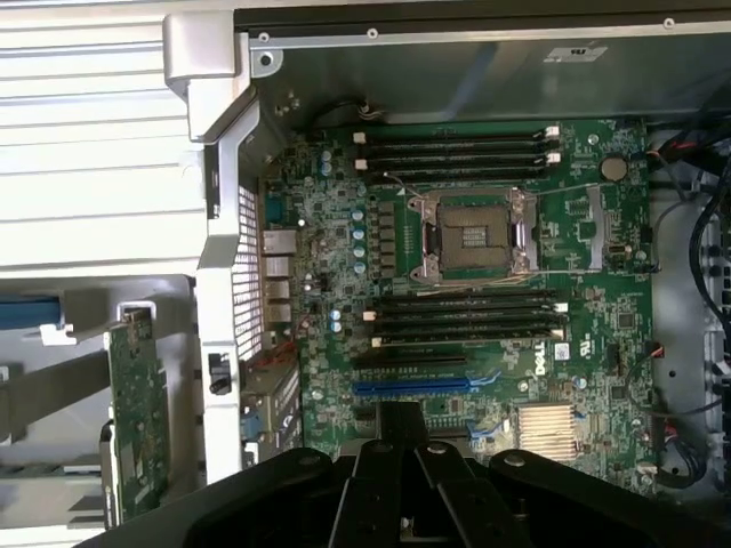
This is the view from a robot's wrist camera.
Operator: please estimate depth for the gpu @ (135, 414)
Answer in cm. Roughly is fine. Digits only.
Robot: 32
Operator: Distance of the empty processor socket @ (471, 234) from the lens? Answer in cm. Roughly is fine. Digits only.
Robot: 35
Operator: What depth would a depth sensor at the camera report for the point at (89, 223)? Answer in cm. Roughly is fine. Digits only.
Robot: 38
Operator: Measure the straight-line distance from the empty processor socket @ (471, 234) to the gpu @ (135, 414). Answer in cm. Roughly is fine. Digits only.
Robot: 28
